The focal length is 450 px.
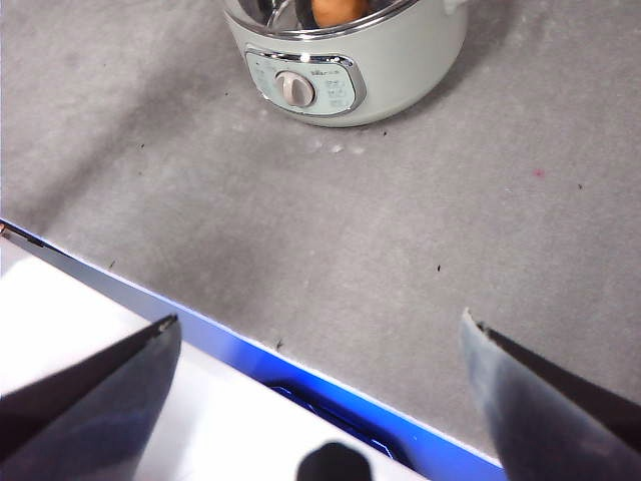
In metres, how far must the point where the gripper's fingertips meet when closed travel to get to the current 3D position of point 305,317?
0.287

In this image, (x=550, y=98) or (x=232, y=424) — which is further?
(x=550, y=98)

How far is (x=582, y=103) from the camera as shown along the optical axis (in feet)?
1.454

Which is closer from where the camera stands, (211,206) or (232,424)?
(232,424)

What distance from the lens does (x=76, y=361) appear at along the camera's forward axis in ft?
1.464

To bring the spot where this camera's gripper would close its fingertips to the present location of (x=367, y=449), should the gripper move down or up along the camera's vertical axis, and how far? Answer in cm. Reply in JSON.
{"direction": "down", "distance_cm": 14.0}

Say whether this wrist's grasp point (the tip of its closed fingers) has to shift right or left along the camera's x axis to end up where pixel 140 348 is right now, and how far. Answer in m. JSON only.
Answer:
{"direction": "left", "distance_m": 0.043}

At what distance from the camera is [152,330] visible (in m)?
0.113

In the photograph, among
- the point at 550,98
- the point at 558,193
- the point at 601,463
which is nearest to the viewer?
the point at 601,463

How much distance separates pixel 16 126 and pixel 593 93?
710mm

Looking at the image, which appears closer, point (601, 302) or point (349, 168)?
point (601, 302)

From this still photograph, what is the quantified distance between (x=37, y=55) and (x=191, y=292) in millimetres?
501

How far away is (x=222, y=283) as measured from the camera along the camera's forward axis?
451 mm

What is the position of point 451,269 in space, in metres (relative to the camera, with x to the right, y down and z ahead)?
(0.110, 0.027, 0.405)

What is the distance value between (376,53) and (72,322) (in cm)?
39.8

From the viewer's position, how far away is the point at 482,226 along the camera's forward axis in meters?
0.414

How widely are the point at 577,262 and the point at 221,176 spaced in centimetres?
36.4

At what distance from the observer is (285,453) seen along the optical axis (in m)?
0.370

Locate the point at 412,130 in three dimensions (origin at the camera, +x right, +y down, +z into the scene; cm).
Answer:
(8.8, -11.4, 47.6)

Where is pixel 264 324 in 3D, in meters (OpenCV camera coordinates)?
(-0.059, 0.080, 0.421)

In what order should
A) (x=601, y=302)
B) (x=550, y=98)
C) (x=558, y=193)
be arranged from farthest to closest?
(x=550, y=98) → (x=558, y=193) → (x=601, y=302)

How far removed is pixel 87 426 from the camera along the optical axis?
3.36 inches

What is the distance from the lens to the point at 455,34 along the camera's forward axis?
43.3cm

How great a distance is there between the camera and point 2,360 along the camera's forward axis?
18.30 inches

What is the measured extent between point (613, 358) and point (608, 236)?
0.102 metres

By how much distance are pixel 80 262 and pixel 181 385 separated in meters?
0.197

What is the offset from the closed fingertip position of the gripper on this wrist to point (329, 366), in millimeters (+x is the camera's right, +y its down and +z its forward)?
(1, 85, 258)
